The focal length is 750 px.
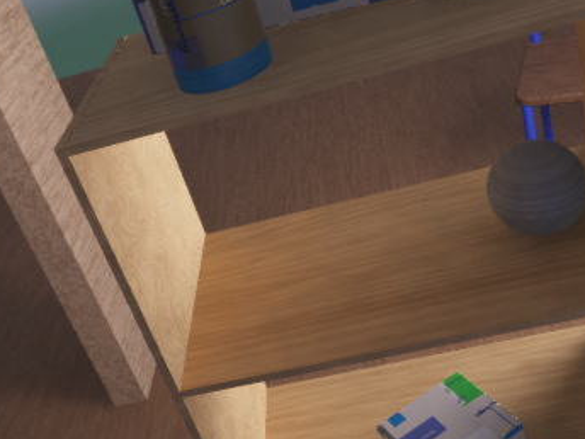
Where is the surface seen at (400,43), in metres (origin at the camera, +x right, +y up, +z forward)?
(0.057, 0.094, 0.398)

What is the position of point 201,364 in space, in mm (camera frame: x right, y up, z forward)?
(-63, -99, 524)

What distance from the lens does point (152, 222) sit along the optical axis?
0.528m

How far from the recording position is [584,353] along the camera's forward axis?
69.5 cm

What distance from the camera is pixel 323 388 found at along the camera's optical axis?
742mm

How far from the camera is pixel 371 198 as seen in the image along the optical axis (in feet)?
2.097

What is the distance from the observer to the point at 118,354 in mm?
2143

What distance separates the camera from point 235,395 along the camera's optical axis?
64.3 centimetres

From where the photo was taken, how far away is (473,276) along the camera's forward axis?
524 mm

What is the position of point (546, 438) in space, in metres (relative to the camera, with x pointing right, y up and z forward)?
(0.203, -0.174, 0.634)

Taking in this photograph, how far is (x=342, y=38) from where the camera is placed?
429mm

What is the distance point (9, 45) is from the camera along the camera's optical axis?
1.827m
